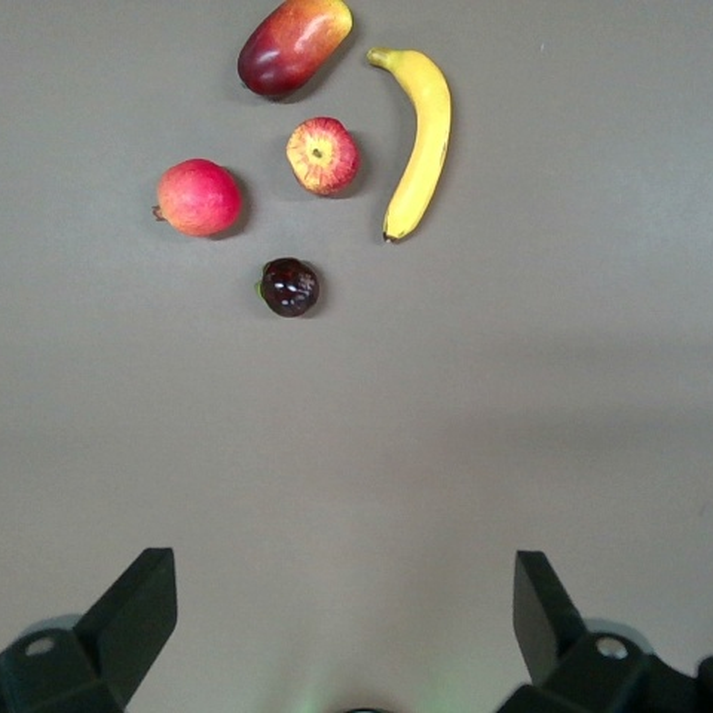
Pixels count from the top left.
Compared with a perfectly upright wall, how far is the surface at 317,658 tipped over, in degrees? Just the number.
90
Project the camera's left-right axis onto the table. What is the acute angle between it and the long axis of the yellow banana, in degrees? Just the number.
84
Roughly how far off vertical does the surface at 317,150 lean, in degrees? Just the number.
87
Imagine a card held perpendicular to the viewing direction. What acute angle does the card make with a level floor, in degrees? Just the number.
10
